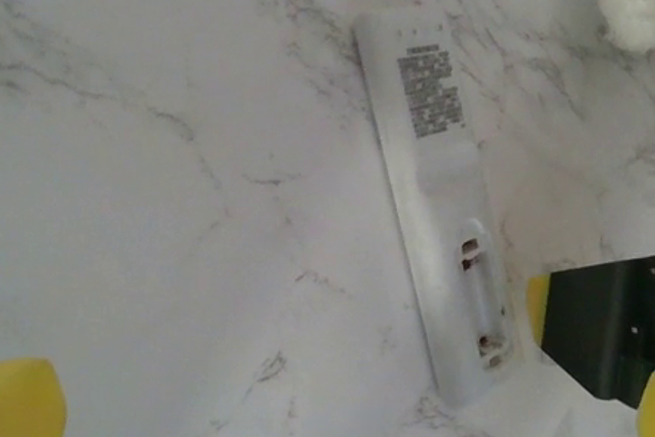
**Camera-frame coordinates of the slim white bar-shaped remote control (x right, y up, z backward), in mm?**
(25, 72, -243)

